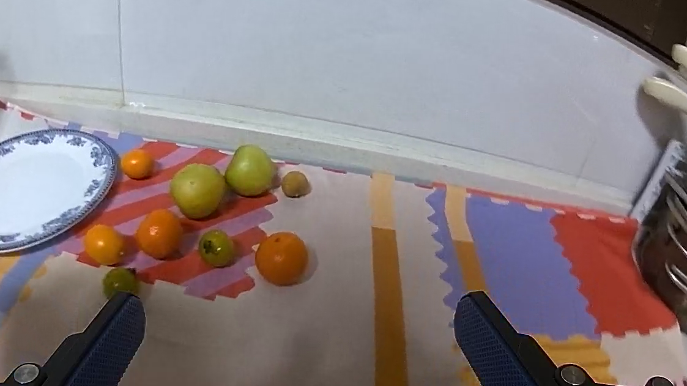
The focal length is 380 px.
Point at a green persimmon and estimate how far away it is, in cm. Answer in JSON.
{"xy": [215, 248], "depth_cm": 28.9}
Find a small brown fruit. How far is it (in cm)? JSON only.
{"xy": [294, 184], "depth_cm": 38.1}
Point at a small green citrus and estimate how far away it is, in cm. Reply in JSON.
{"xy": [120, 282], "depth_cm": 24.8}
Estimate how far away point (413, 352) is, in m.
0.254
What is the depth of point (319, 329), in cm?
26.5
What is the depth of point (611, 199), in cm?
39.6
